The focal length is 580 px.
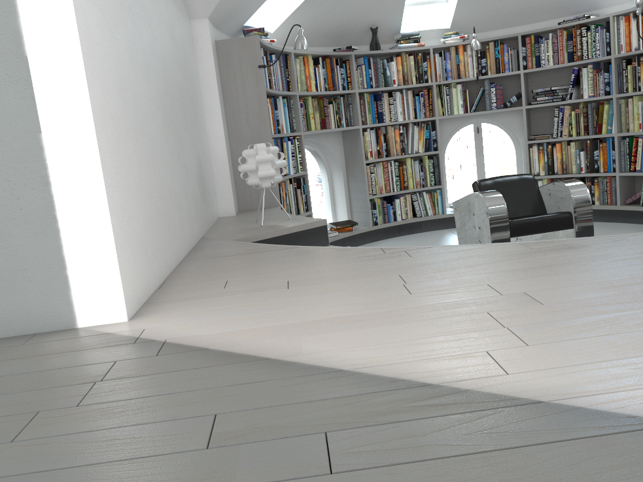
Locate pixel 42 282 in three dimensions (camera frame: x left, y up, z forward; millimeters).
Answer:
(899, -135, 1866)

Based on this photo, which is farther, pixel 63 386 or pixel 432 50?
pixel 432 50

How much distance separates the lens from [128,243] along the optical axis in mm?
2012

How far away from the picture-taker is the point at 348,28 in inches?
241

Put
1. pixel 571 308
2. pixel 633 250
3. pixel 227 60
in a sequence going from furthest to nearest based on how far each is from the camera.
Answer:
pixel 227 60 > pixel 633 250 > pixel 571 308

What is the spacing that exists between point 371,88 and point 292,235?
3.18 meters

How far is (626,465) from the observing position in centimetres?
85

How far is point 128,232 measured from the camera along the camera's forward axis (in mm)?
2027

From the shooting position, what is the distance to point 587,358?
4.01 ft

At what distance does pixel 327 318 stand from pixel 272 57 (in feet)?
13.1

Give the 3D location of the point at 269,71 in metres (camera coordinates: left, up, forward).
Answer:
(0.45, 1.47, 4.99)

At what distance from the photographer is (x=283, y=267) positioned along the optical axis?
2.43 metres

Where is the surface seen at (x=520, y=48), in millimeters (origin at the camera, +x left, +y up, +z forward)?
(-2124, 2061, 6149)

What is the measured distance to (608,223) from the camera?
5.92 meters

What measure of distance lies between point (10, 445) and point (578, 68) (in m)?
6.19

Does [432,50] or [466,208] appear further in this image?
[432,50]

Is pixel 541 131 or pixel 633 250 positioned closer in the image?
pixel 633 250

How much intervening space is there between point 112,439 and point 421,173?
5.76m

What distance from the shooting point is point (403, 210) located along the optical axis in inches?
259

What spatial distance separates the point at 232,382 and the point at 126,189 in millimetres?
1035

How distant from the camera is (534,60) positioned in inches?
242

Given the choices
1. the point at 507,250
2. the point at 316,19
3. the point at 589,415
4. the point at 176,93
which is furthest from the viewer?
the point at 316,19

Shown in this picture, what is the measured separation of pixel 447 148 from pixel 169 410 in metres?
31.3
